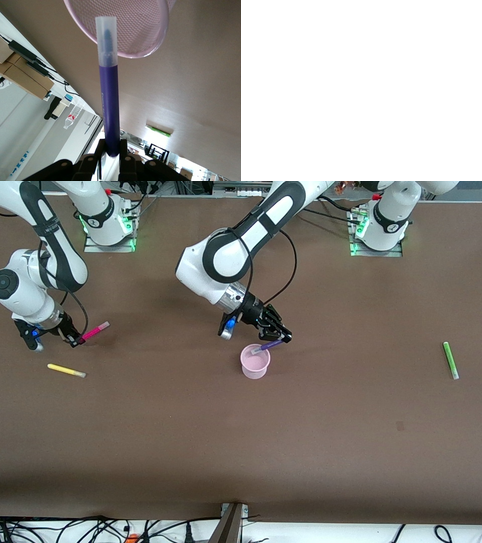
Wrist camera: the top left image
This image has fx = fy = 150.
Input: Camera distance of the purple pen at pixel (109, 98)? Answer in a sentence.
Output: The purple pen at pixel (109, 98) appears at a camera distance of 12.8 cm.
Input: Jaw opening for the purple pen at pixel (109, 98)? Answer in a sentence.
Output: The estimated width of the purple pen at pixel (109, 98) is 1.5 cm.
